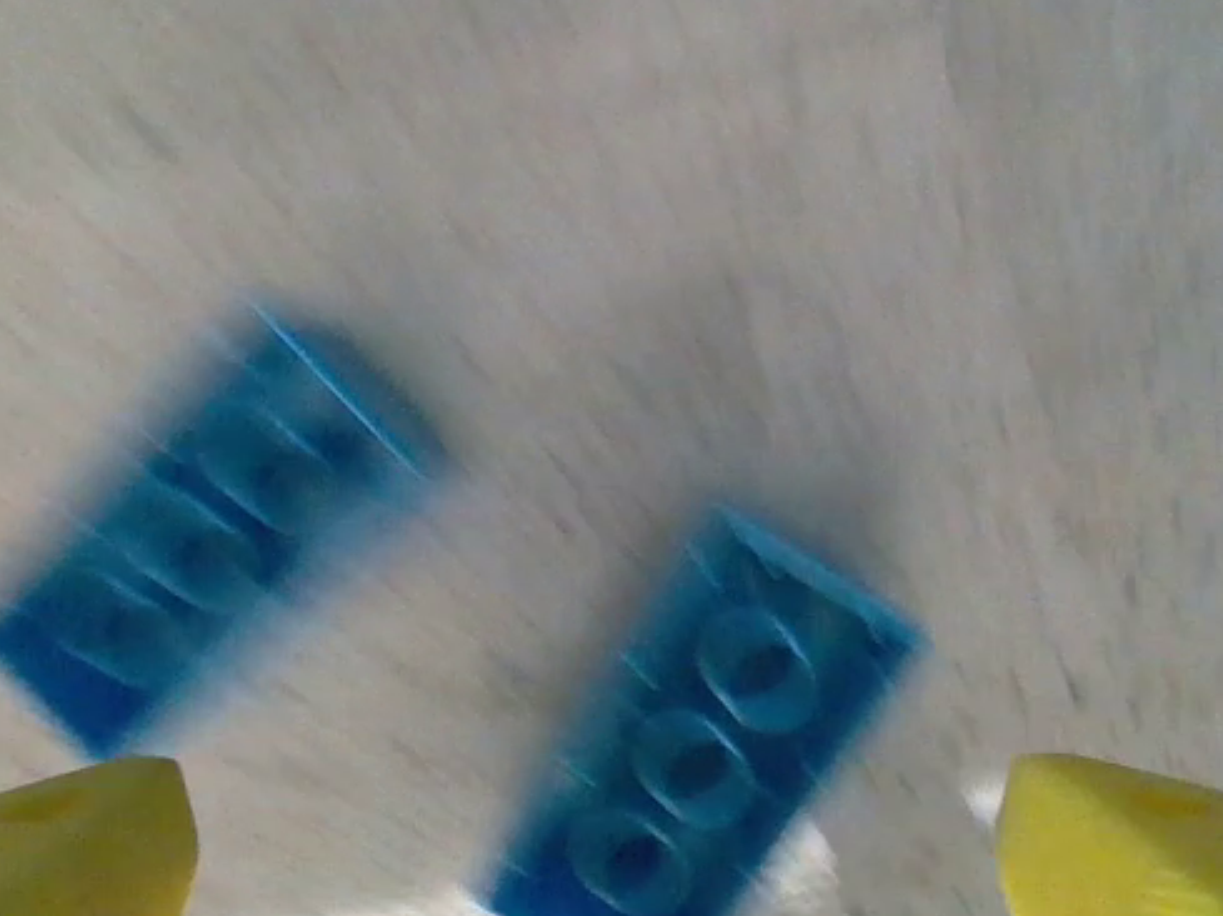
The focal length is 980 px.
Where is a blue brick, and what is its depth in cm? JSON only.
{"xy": [761, 664], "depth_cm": 12.8}
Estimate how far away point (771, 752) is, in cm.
12.8
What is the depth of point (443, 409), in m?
0.151
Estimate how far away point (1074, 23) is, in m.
0.139
